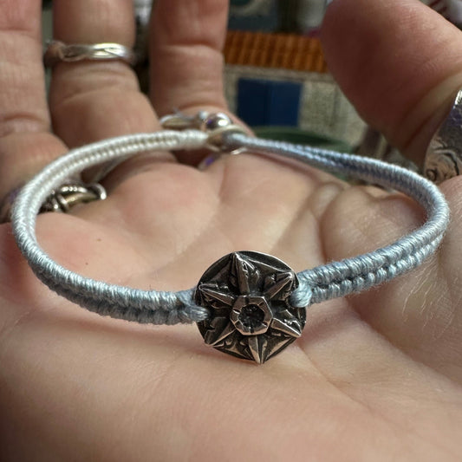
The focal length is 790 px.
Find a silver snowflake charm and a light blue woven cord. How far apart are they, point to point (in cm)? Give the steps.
Silver snowflake charm: pixel (250, 306), depth ≈ 10.6 cm
Light blue woven cord: pixel (182, 300), depth ≈ 10.8 cm
Gap in the image plane ≈ 0.9 cm
Depth gap = 10.8 − 10.6 = 0.2 cm
Distance = √(gap in the image plane² + depth gap²) = √(0.9² + 0.2²) = 0.9 cm
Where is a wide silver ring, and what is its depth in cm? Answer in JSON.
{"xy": [87, 53], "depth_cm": 16.0}
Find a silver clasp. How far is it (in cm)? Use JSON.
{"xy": [207, 126], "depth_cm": 15.4}
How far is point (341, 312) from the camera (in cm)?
11.5
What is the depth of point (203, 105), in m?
0.167
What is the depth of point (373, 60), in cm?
13.6
